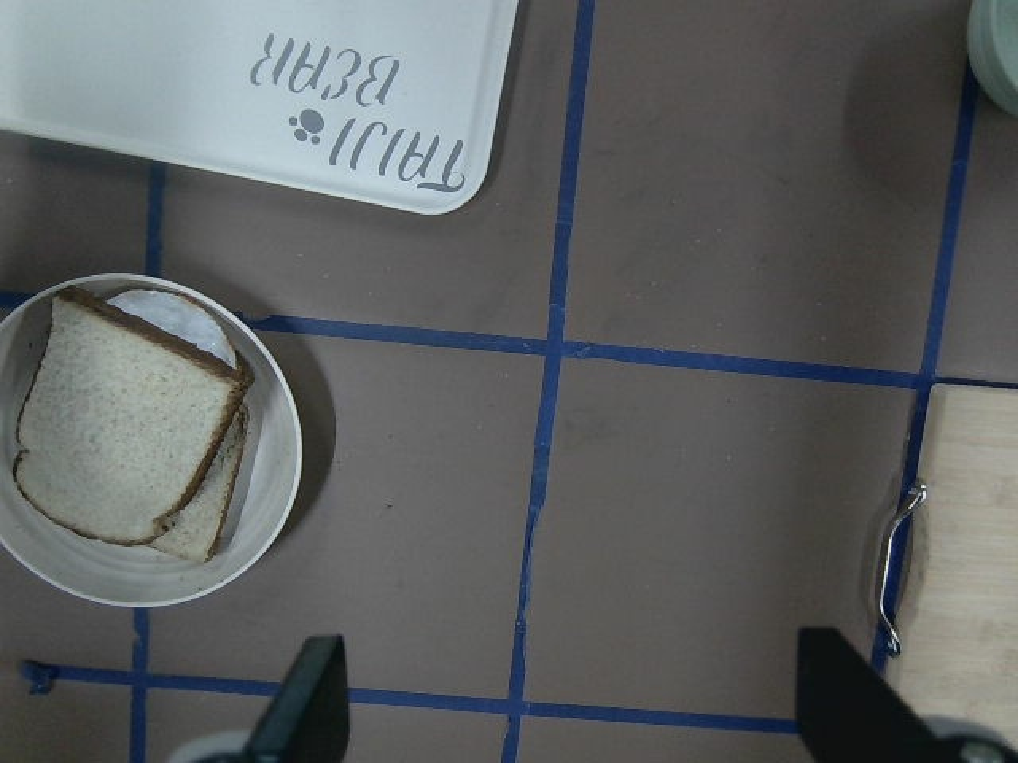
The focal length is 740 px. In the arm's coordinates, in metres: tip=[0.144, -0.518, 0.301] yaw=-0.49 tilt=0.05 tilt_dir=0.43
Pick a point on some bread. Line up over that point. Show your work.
Bread: at (129, 409)
Going straight down, the gripper lands at: (517, 441)
Gap right in the image ≈ -0.217 m
Gap up in the image ≈ 0.031 m
Image right, in the arm's axes = (cos(yaw), sin(yaw)) = (cos(-0.49), sin(-0.49)) = (0.882, -0.471)
Image up, in the arm's axes = (-sin(yaw), cos(yaw)) = (0.471, 0.882)
Move = gap right × image right + gap up × image up = -0.217 × (0.882, -0.471) + 0.031 × (0.471, 0.882) = (-0.177, 0.130) m
New position = tip + move = (0.144, -0.518) + (-0.177, 0.130) = (-0.033, -0.388) m
Distance to move = √((-0.177)² + 0.130²) = 0.220 m
Lined up before moving (within 0.02 m)? 0.220 ≥ 0.02, so no
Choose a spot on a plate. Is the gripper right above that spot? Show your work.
Plate: at (124, 576)
Going straight down, the gripper lands at: (517, 441)
Gap right in the image ≈ -0.244 m
Gap up in the image ≈ -0.076 m
Image right, in the arm's axes = (cos(yaw), sin(yaw)) = (cos(-0.49), sin(-0.49)) = (0.882, -0.471)
Image up, in the arm's axes = (-sin(yaw), cos(yaw)) = (0.471, 0.882)
Move = gap right × image right + gap up × image up = -0.244 × (0.882, -0.471) + (-0.076) × (0.471, 0.882) = (-0.251, 0.048) m
New position = tip + move = (0.144, -0.518) + (-0.251, 0.048) = (-0.107, -0.470) m
Distance to move = √((-0.251)² + 0.048²) = 0.256 m
Lined up (within 0.02 m)? 0.256 ≥ 0.02, so no
